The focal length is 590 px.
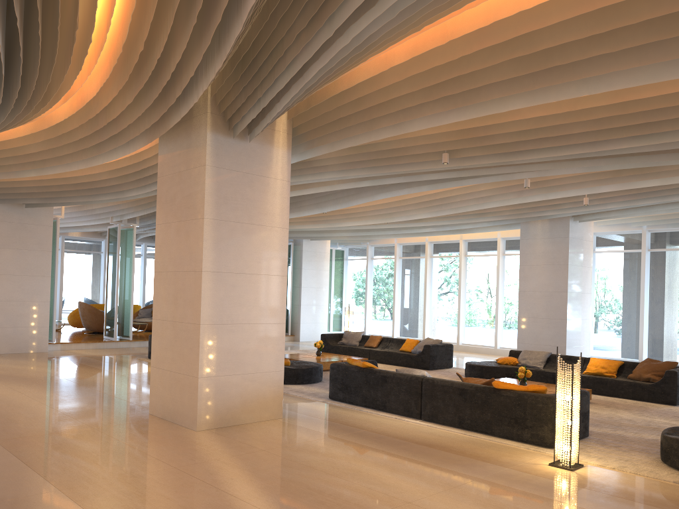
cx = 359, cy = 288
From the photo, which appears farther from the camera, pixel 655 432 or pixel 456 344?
pixel 456 344

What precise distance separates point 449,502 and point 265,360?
3.48 meters

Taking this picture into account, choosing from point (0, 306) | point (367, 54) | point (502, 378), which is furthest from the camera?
point (0, 306)

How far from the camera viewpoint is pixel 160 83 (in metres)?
6.03

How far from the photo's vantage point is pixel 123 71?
20.9 feet

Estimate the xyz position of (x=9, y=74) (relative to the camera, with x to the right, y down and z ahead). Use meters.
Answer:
(-3.98, -2.43, 6.69)

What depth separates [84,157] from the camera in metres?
8.90

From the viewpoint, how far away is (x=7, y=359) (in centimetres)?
1290

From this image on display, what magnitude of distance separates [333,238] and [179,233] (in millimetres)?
12382

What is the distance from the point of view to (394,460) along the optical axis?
590 centimetres

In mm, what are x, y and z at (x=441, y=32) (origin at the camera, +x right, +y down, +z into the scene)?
(735, -2295, 5264)

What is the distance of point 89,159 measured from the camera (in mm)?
9086

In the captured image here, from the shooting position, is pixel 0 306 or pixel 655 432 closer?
pixel 655 432

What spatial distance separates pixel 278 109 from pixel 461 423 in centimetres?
430

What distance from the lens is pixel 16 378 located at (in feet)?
34.0

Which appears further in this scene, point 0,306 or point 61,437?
point 0,306

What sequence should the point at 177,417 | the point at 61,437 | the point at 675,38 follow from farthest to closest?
the point at 177,417 → the point at 61,437 → the point at 675,38

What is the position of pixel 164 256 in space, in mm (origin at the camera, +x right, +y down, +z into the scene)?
(-2514, -416, 7579)

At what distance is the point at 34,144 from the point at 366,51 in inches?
263

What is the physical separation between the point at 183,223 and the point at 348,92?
2562 mm

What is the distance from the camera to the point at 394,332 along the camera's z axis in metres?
20.4

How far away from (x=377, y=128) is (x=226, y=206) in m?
2.04

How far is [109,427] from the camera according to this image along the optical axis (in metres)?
6.92
